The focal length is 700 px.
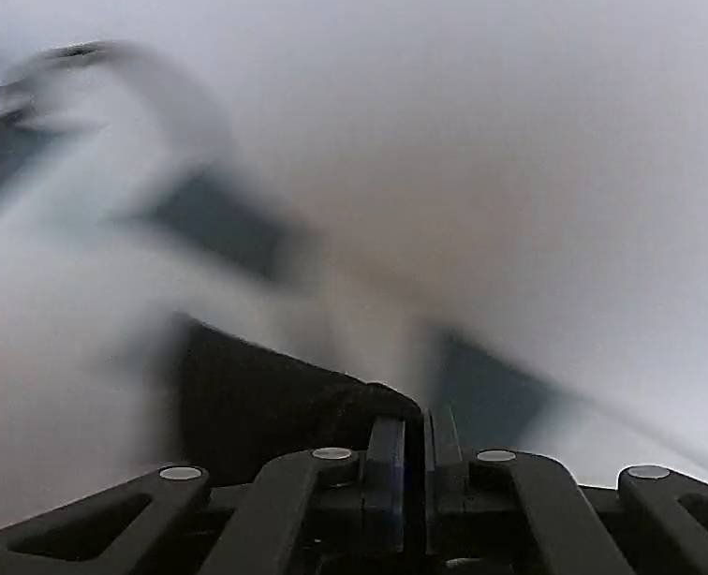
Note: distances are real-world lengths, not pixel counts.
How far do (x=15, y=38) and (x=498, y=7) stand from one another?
0.325 metres

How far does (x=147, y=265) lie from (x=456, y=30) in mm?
211

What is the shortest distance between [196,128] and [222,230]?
0.076 m

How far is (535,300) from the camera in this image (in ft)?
1.433

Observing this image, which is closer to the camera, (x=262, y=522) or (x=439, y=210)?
(x=262, y=522)

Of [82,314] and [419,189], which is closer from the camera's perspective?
[82,314]

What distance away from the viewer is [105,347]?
12.27 inches

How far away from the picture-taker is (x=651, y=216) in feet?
1.279

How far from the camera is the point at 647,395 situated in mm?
452

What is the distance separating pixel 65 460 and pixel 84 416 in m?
0.025

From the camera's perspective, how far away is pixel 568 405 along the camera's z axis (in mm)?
445

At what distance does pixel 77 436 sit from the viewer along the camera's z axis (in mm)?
270

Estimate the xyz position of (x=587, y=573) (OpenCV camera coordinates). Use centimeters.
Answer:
(2.5, 3.2, 7.0)

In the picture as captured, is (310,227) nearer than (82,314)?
No

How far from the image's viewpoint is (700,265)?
397 mm

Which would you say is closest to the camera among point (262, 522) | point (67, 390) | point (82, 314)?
point (262, 522)

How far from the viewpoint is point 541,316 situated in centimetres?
44.1

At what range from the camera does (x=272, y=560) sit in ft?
0.247

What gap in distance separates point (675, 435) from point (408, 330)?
0.721 ft

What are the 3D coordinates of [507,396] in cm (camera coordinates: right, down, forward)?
(9.3, 6.7, 42.0)

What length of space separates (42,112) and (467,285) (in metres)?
0.290

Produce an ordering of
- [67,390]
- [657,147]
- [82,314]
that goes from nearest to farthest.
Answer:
[67,390]
[82,314]
[657,147]

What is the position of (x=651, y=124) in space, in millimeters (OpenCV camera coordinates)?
(166, -91, 362)
